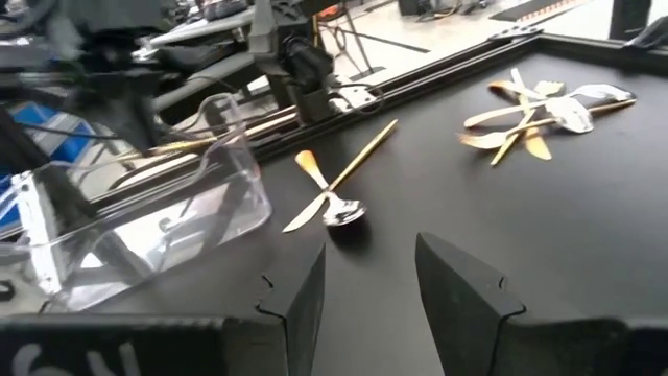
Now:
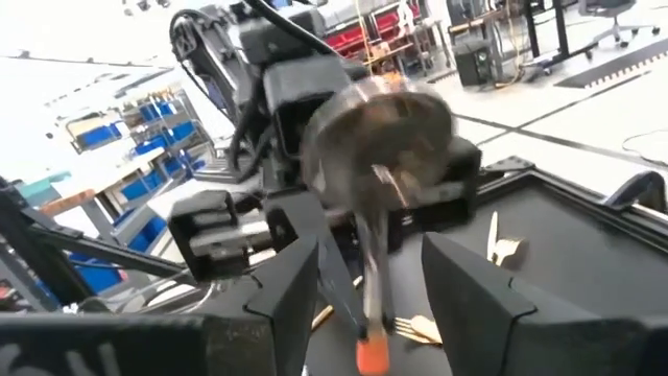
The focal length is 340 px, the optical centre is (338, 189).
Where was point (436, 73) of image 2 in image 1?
[373, 2]
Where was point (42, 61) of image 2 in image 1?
out of view
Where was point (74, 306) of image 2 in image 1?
[28, 174]
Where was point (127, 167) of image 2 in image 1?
hidden
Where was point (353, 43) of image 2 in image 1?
out of view
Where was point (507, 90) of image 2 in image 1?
[446, 21]
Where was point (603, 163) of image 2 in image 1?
hidden
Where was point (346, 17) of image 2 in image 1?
out of view
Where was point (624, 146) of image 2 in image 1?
hidden
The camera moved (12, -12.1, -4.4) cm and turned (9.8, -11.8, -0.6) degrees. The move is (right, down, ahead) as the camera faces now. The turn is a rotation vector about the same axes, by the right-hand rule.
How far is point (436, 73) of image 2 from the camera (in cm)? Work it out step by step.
Same point in image 1: (373, 2)
Lens distortion: small
Without the rotation = (373, 2) rotated by (-9.8, 11.8, 0.6) degrees = (443, 67)
Shift in x = 443 - 436 = 7 px, too small to triangulate
Depth by eye ≈ 498.9 cm
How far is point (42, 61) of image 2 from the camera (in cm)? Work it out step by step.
Same point in image 1: out of view, so can't triangulate
Depth by eye ≈ 368.6 cm
